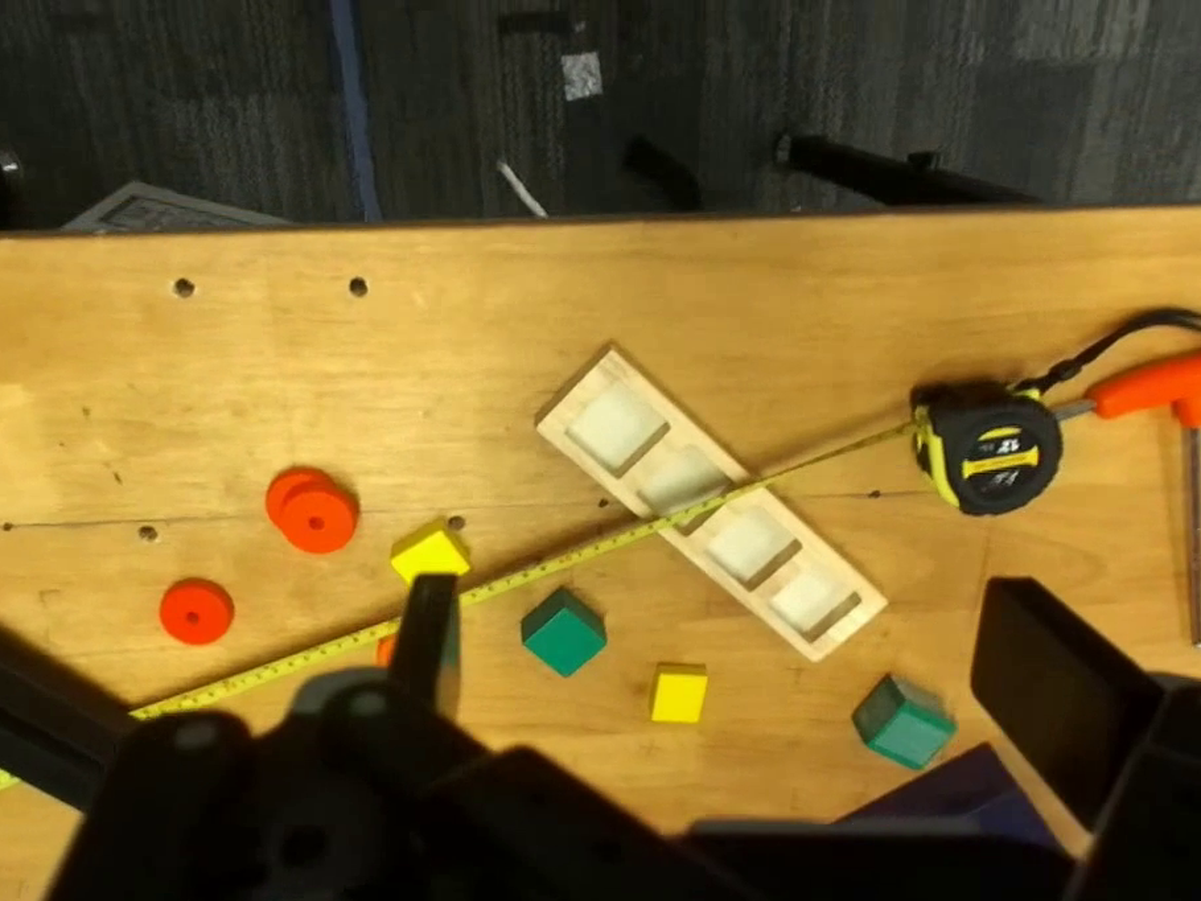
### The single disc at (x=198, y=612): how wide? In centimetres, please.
That'd be about 3.9 cm.

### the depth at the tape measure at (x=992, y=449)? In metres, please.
About 0.467 m.

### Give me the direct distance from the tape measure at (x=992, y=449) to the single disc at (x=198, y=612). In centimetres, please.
It comes to 40.8 cm.

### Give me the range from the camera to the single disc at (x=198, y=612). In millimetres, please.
Roughly 509 mm from the viewpoint.

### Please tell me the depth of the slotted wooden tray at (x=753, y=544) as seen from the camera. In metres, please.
Somewhere near 0.516 m.

